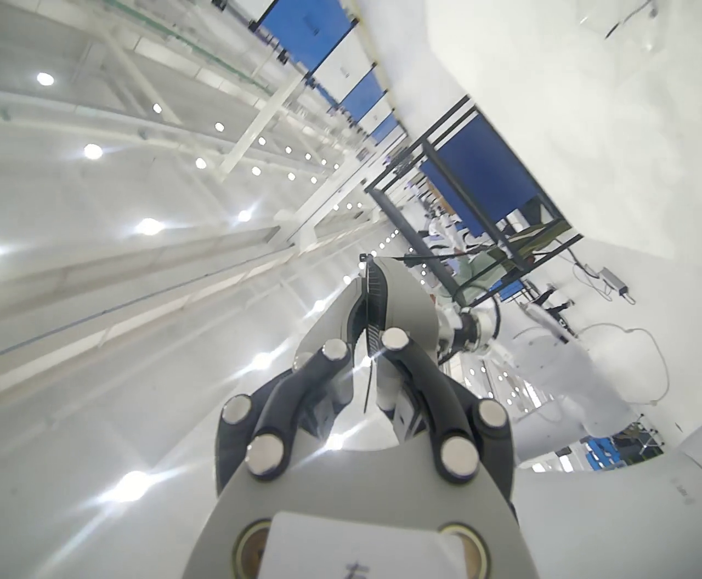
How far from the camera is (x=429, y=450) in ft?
0.201

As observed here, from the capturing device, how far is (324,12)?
322.9 centimetres

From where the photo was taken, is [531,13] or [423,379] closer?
[423,379]

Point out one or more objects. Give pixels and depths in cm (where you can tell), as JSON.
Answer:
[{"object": "black strap", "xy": [370, 374]}, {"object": "white label", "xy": [352, 552], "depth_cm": 4.4}]

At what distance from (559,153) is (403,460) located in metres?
0.592

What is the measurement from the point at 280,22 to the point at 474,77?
12.993 feet

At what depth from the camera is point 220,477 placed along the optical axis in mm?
61

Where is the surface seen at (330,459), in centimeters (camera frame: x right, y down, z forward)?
(-0.7, 4.3, 6.0)

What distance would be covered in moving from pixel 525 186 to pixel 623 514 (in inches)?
63.57

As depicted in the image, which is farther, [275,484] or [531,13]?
[531,13]

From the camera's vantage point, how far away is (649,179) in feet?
1.008

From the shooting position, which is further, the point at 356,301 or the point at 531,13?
the point at 531,13

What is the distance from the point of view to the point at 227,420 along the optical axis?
0.070 meters

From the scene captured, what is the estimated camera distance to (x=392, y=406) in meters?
0.095

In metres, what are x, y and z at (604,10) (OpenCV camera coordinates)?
(0.217, -0.239, 0.207)

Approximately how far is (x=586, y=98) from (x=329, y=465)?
46.9 centimetres

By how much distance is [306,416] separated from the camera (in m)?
0.076

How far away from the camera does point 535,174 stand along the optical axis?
62.3 cm
